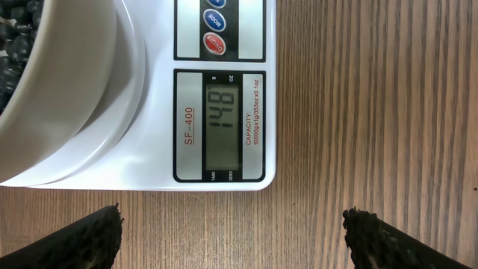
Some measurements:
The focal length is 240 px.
Lateral offset, tool tip to the scale at pixel [225, 186], in mm?
left by 8 mm
How deep is the scale at pixel [225, 186] relative to the fingertips, in the gripper's pointing direction, in mm?
48 mm
